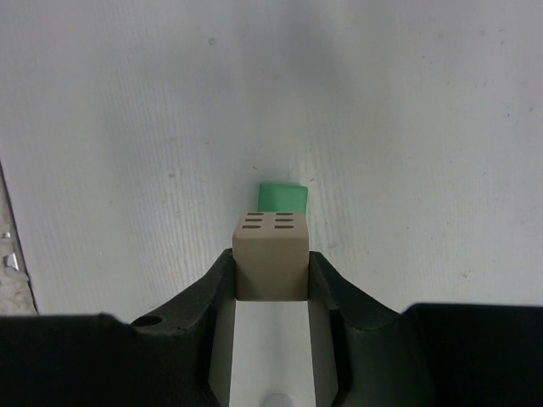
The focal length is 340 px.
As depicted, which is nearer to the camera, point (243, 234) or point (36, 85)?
point (243, 234)

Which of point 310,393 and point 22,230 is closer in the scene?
point 22,230

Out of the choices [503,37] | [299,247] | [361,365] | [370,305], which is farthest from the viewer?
[503,37]

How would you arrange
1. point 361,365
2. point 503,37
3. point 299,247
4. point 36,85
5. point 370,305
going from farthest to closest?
point 503,37 → point 36,85 → point 299,247 → point 370,305 → point 361,365

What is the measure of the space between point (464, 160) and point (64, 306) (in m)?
0.301

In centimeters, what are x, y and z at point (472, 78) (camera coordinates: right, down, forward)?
(13.9, -9.3, 23.6)

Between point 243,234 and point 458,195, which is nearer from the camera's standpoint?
point 243,234

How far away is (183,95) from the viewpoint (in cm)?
21.9

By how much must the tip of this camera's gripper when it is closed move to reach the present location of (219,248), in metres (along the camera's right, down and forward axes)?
(-0.039, 0.009, 0.082)

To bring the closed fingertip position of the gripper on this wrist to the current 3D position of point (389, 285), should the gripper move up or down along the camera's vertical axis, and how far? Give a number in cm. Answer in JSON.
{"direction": "down", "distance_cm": 3.9}

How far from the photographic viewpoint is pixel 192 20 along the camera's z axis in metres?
0.215

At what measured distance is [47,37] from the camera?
208 mm

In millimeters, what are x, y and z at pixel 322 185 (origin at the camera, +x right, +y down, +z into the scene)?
(31, -16, 233)

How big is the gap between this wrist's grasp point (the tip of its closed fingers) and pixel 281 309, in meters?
0.106

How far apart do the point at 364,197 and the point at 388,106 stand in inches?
2.60

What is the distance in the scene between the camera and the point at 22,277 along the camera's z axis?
0.220 metres

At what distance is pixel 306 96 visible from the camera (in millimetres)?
226

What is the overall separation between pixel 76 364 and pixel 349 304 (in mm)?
64

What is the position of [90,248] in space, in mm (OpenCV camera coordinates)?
(-127, 26, 223)

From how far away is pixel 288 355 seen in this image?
0.801 ft

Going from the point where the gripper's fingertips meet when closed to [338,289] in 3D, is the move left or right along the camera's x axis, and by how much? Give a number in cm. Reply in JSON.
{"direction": "right", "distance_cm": 1.9}

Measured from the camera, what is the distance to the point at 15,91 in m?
0.209

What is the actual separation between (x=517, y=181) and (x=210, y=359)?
263 mm

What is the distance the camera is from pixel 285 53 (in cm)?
22.2

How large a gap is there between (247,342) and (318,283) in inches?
6.17

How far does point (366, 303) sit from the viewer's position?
0.279 feet

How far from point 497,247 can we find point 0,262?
13.83 inches
